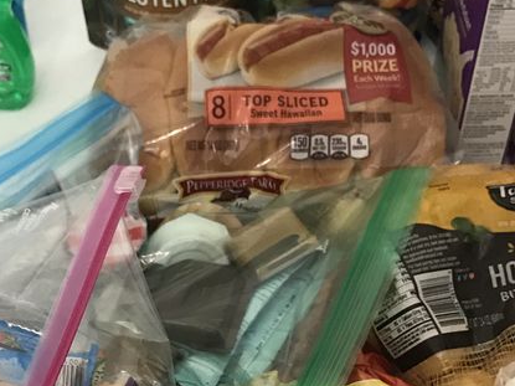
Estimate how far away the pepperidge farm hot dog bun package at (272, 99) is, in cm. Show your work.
Edges: (100, 91), (411, 33)
Actual span ≈ 26.5 cm
Span in pixels = √((411 − 100)² + (91 − 33)²) = 316 px
Focal length ≈ 920 px
Distance from the camera = focal length × actual span ÷ span in pixels = 920 × 26.5 ÷ 316 = 77.2 cm
